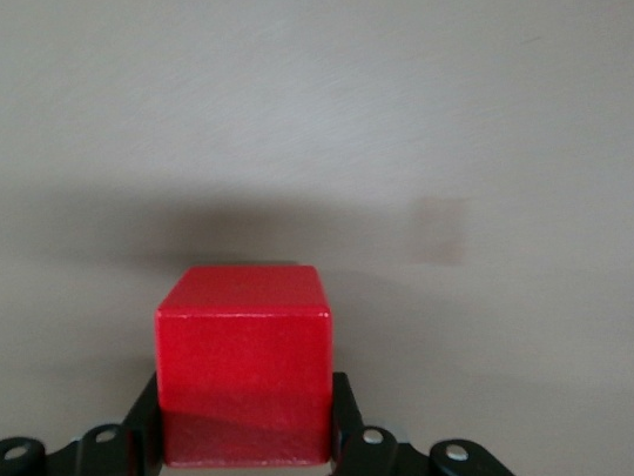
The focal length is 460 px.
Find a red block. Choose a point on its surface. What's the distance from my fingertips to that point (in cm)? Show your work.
Where the fingertips would meet: at (249, 395), depth ≈ 16.4 cm
Red block: at (242, 330), depth ≈ 12.8 cm
Ahead = object depth - fingertip depth = 12.8 - 16.4 = -3.6 cm
Right of the fingertips ≈ 0.0 cm
Down from the fingertips ≈ -3.2 cm
Straight-line distance = √(ahead² + right² + down²) = √((-3.6)² + 0.0² + (-3.2)²) = 4.8 cm
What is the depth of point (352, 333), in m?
0.188
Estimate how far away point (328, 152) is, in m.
0.178
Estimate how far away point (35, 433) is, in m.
0.190
